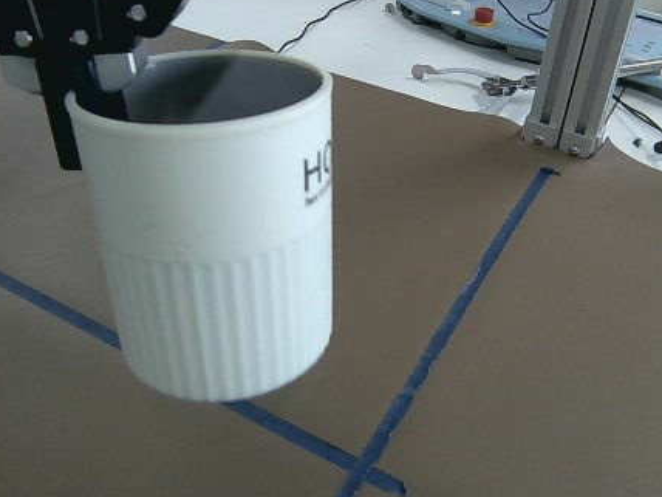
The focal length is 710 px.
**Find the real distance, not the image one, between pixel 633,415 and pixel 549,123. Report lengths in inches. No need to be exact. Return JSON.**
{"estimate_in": 11}

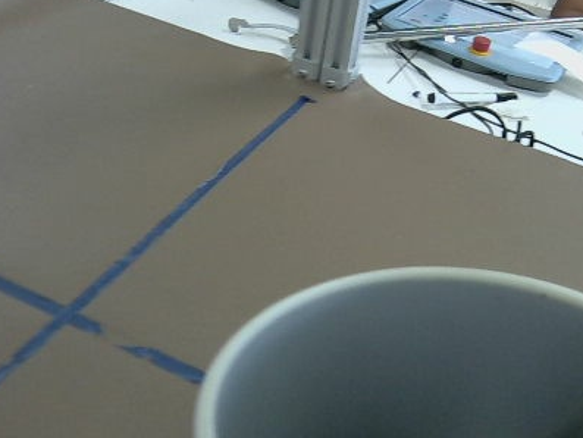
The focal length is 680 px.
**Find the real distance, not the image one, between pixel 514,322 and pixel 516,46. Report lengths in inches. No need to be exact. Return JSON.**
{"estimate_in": 38}

